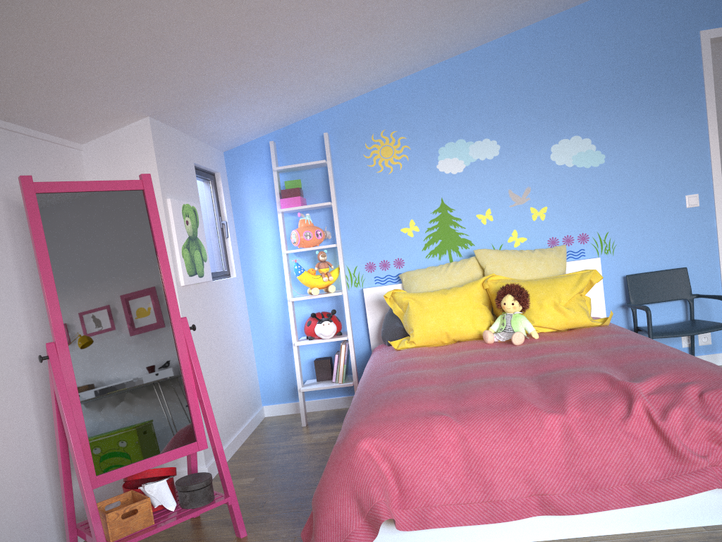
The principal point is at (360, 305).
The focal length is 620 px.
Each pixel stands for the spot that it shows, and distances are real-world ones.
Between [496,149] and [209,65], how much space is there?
6.77 feet

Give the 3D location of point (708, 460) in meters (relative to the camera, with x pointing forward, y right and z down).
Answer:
(1.98, 1.10, 0.49)

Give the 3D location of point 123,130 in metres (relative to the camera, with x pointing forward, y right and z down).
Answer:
(3.05, -1.16, -0.85)

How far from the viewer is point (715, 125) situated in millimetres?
3948

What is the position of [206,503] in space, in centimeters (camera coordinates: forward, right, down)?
(243, -60, 77)

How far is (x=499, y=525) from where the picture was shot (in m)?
2.14

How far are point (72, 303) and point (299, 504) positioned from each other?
4.14ft

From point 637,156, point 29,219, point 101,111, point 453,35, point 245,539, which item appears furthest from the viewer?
point 637,156

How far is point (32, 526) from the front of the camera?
2.35 m

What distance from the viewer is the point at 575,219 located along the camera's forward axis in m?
4.08

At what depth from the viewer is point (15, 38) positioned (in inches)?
76.1

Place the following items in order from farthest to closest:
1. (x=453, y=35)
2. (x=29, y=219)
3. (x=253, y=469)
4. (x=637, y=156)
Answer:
1. (x=637, y=156)
2. (x=453, y=35)
3. (x=253, y=469)
4. (x=29, y=219)

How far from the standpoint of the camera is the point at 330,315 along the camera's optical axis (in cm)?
397

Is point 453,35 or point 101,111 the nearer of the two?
point 101,111

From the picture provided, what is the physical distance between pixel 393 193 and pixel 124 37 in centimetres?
225

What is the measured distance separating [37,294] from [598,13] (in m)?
3.63

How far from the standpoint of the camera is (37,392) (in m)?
2.49

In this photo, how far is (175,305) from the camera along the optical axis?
2531 mm

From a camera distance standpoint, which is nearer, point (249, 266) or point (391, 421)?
point (391, 421)

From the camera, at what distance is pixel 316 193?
4.20m

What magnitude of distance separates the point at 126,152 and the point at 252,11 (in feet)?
3.53

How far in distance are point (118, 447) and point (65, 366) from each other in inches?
14.2

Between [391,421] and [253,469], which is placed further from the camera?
[253,469]
